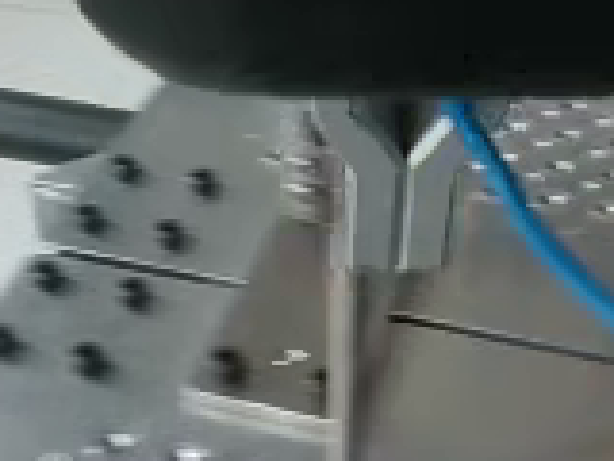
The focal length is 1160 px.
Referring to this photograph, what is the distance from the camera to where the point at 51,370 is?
348mm

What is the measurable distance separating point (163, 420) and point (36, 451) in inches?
1.39

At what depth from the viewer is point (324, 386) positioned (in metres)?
0.333

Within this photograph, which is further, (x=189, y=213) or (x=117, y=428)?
(x=189, y=213)

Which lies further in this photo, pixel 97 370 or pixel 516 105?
pixel 516 105

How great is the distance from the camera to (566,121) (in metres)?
0.441

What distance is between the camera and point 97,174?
0.421 meters

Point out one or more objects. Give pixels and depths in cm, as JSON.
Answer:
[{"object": "thin post", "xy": [343, 389], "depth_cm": 26.7}]

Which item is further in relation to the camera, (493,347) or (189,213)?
(189,213)

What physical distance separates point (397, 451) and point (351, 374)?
0.215 ft

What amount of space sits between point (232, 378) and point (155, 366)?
0.091 feet

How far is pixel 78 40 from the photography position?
1808 millimetres

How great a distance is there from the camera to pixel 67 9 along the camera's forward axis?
1868 millimetres

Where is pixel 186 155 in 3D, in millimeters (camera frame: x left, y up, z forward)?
(45, 28, 430)

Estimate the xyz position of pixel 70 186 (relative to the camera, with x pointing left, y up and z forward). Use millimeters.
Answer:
(90, 17, 443)

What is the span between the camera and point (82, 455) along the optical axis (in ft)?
1.063

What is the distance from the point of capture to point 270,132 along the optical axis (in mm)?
440

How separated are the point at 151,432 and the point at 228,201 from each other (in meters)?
0.104
